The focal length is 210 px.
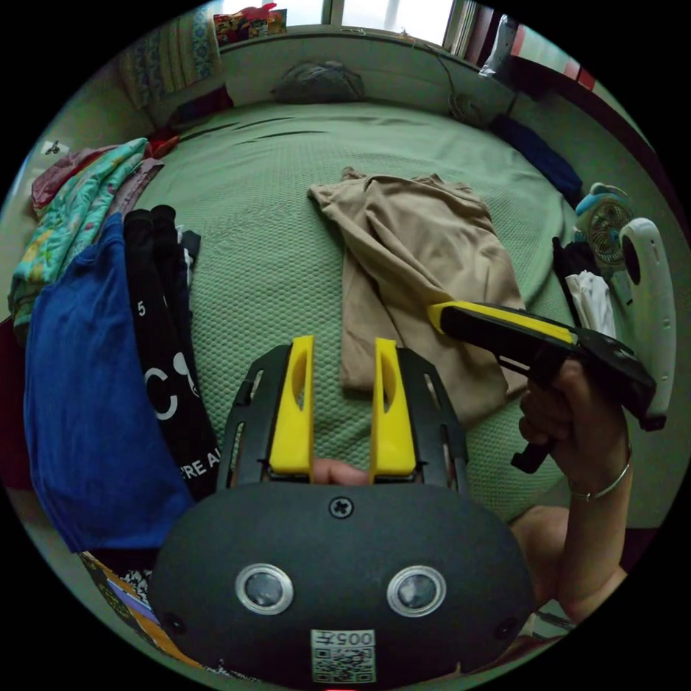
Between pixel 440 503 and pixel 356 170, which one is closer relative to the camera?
pixel 440 503

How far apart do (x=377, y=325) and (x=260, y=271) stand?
5.55 inches

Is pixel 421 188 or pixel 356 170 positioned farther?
pixel 356 170

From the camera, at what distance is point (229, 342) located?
0.188 metres

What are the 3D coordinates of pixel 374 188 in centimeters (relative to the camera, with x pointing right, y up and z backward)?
(3.6, 19.8, -21.5)

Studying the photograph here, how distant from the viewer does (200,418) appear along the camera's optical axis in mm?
130

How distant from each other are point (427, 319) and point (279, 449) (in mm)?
173

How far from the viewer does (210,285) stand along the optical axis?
0.203m

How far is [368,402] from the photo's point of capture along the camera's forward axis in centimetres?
18.7

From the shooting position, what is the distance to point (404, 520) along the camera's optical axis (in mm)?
42

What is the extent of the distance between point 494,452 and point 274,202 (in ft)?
1.425

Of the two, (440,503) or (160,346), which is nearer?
(440,503)

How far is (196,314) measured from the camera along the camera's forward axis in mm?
194

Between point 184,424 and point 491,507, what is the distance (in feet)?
1.080

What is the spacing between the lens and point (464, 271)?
0.207 m

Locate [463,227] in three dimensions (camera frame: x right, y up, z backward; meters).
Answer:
(0.170, 0.171, -0.241)

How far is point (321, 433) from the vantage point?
0.177 meters

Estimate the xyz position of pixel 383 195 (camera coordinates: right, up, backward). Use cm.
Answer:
(4.8, 18.9, -21.9)

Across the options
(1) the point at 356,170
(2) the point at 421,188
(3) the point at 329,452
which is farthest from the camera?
(1) the point at 356,170

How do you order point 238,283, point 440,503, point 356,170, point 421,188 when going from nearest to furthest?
point 440,503
point 238,283
point 421,188
point 356,170

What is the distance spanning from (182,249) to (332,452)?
0.260m

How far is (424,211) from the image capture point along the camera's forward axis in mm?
223

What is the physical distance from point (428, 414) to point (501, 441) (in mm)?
203
